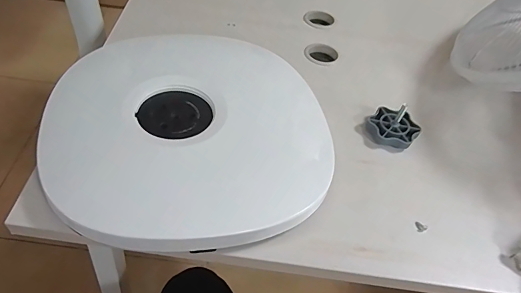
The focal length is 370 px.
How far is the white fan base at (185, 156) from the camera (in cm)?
53.2
